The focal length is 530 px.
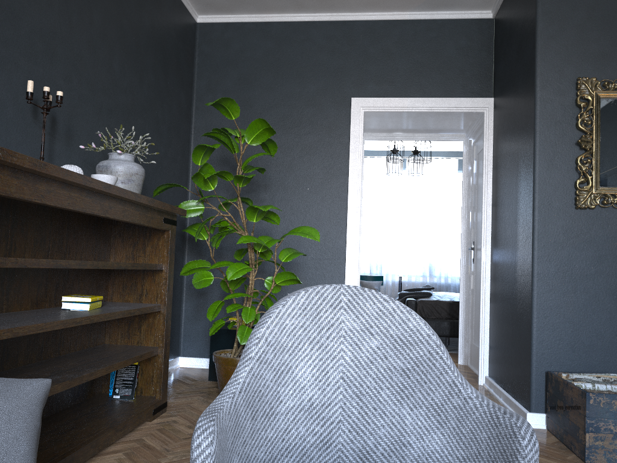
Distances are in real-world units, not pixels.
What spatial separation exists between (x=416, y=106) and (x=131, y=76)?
221 centimetres

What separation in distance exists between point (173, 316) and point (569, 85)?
325 centimetres

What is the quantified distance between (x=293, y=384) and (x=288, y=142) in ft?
11.4

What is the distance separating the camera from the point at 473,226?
5.04 metres

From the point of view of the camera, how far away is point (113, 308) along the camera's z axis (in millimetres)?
2641

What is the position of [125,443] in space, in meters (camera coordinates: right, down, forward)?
(-0.86, 0.95, 2.50)

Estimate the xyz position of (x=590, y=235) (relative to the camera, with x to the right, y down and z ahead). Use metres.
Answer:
(1.62, -0.03, 3.08)

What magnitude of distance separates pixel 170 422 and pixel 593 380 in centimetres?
222

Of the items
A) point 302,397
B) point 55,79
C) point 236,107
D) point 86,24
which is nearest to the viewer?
point 302,397

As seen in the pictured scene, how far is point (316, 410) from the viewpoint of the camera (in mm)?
1219

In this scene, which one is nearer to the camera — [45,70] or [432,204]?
[45,70]

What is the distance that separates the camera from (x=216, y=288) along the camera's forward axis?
4478 millimetres

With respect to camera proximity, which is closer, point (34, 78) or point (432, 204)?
point (34, 78)

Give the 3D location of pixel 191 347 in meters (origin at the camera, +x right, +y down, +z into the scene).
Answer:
(-0.98, 0.90, 4.47)

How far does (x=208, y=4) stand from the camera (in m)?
4.42

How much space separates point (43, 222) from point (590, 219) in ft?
9.59

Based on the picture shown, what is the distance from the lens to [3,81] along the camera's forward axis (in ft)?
7.40

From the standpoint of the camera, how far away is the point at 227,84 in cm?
458

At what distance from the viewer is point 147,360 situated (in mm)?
3068

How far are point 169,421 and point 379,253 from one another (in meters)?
6.30

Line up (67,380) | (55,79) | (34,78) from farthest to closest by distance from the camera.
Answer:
(55,79), (34,78), (67,380)

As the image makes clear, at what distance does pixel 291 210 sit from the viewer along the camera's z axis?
4444mm

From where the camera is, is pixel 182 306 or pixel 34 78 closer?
pixel 34 78
